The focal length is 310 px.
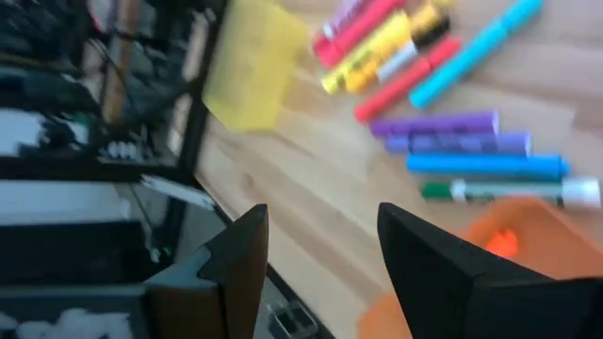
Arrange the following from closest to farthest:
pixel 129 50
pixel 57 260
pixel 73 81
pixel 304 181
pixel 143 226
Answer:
1. pixel 304 181
2. pixel 129 50
3. pixel 73 81
4. pixel 57 260
5. pixel 143 226

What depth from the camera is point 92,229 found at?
3.127 m

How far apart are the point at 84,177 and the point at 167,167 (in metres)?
0.152

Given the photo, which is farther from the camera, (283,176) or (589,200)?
(283,176)

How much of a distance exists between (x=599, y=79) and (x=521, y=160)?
0.071 meters

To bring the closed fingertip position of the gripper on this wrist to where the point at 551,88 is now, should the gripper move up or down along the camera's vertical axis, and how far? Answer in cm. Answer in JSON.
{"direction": "up", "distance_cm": 8.0}

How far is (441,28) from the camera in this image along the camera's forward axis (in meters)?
0.288

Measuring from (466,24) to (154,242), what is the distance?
76.4cm

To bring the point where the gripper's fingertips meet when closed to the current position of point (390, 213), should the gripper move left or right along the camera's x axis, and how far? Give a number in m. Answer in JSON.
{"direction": "right", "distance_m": 0.018}

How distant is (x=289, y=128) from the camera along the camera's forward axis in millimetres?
457

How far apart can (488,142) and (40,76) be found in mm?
2771

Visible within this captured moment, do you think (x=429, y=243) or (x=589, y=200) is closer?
(x=429, y=243)

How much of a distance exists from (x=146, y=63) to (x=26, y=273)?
207.6 cm

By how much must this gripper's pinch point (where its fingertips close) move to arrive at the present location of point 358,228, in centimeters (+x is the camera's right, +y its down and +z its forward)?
(5.8, 5.1, 24.6)

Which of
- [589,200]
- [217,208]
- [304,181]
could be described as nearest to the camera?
[589,200]

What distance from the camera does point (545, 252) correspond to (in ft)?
0.741

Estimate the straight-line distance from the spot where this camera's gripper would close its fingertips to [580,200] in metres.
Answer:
0.204

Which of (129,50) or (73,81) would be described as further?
(73,81)

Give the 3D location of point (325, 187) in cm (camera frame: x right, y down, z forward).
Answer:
(3.4, 2.5, 39.7)

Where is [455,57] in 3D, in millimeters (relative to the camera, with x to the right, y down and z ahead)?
(139, -98, 270)

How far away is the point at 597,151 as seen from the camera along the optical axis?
0.210 metres

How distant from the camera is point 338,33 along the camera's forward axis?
386 mm

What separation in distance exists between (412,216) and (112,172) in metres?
0.620

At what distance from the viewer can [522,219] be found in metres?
0.231

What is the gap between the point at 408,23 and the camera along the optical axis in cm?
30.6

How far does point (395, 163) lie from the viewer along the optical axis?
32.4cm

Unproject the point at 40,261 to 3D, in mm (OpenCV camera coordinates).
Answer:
(-2316, 834, 2710)
